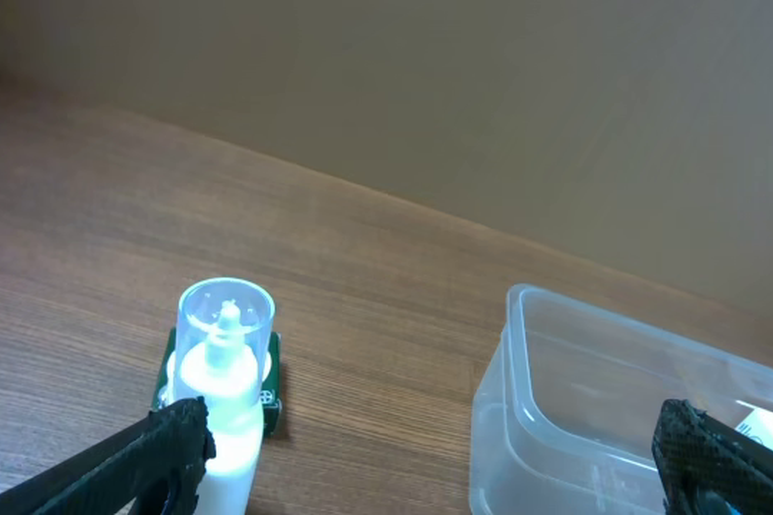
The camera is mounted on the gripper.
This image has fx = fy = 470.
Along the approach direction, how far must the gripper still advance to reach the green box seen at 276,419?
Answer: Ignoring sideways offset, the green box seen at 276,419 is ahead of the fingertips along the gripper's axis by 12.7cm.
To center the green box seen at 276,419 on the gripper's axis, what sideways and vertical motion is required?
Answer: The sideways and vertical offset from the gripper's axis to the green box seen at 276,419 is 9.0cm to the left and 12.8cm down.
